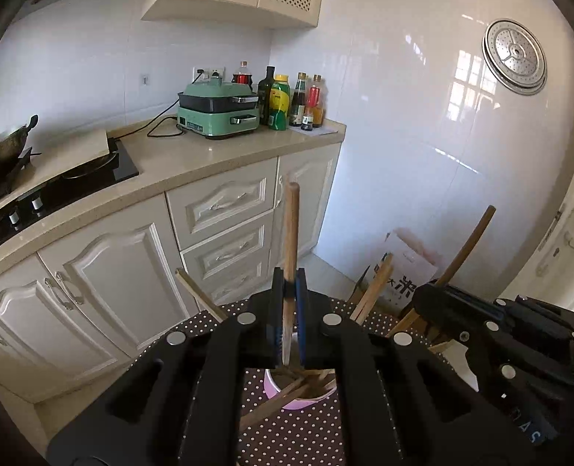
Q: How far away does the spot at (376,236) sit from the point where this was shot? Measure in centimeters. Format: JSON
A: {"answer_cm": 106.7}
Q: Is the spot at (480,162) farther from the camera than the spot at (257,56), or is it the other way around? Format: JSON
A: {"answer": "spot at (257,56)"}
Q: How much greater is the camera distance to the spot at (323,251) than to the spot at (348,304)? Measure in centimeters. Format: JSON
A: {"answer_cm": 101.2}
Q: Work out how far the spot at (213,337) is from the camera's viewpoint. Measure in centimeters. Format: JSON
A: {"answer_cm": 7.1}
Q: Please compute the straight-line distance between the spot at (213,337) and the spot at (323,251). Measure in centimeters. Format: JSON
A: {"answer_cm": 134.8}
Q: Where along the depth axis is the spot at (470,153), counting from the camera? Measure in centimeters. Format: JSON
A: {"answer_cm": 59.9}
